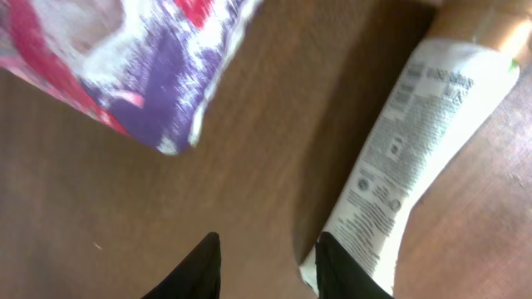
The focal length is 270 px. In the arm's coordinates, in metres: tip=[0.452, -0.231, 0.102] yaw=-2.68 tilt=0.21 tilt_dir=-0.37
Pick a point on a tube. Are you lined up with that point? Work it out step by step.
Tube: at (459, 77)
Spot straight below the gripper: (285, 157)
Error right in the image ≈ 0.082 m
Error up in the image ≈ 0.057 m
Image right, in the arm's axes = (cos(yaw), sin(yaw)) = (cos(-2.68), sin(-2.68)) = (-0.895, -0.445)
Image up, in the arm's axes = (-sin(yaw), cos(yaw)) = (0.445, -0.895)
Move = error right * image right + error up * image up = 0.082 * (-0.895, -0.445) + 0.057 * (0.445, -0.895) = (-0.048, -0.088) m
Target = tip + move = (0.452, -0.231) + (-0.048, -0.088) = (0.404, -0.319) m
Distance to move = sqrt((-0.048)^2 + (-0.088)^2) = 0.100 m
Lined up (within 0.02 m)? 0.100 >= 0.02, so no
